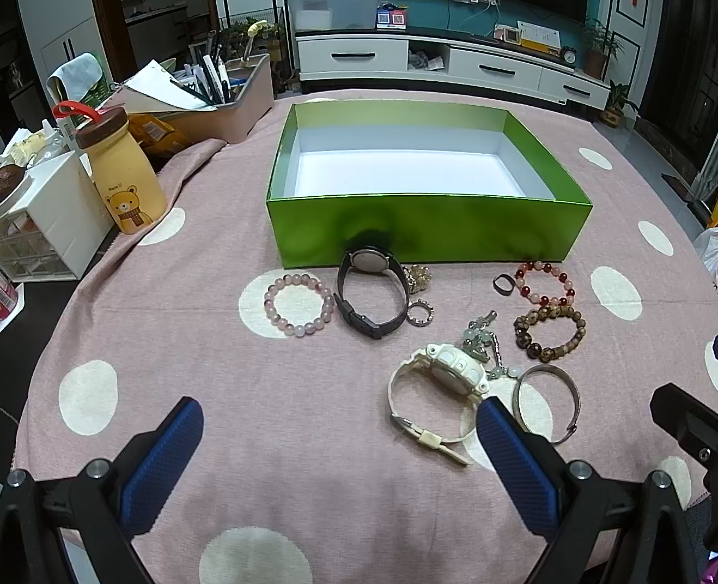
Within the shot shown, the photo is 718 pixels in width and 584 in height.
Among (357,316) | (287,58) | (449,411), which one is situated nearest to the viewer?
(449,411)

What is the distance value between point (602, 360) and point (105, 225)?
55.0 cm

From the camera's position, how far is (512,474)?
80 mm

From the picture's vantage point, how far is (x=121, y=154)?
26.3 centimetres

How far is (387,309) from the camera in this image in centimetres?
26.1

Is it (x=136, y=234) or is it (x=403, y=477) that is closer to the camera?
(x=403, y=477)

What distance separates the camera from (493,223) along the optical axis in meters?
0.254

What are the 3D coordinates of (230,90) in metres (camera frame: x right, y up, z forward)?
(-0.188, 0.308, 0.413)

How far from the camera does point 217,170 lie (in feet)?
1.291

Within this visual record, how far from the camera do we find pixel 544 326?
0.250m

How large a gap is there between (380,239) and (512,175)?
9.53 inches

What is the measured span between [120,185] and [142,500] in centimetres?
33.9

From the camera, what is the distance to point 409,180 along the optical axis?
0.365 m

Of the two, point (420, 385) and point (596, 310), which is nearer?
point (420, 385)

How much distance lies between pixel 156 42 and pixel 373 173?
344.8 cm

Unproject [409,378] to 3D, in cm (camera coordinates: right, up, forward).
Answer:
(3.6, -5.9, 22.5)

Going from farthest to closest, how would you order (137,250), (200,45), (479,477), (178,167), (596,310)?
(200,45), (178,167), (137,250), (596,310), (479,477)

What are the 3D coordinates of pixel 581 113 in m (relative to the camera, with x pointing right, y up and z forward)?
(1.604, 1.273, 1.742)

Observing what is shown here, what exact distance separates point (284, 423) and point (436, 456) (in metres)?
0.101

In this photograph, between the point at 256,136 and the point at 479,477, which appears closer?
the point at 479,477

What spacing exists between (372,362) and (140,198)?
0.301 metres

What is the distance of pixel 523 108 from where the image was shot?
563 mm

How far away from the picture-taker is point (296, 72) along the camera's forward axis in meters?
1.638
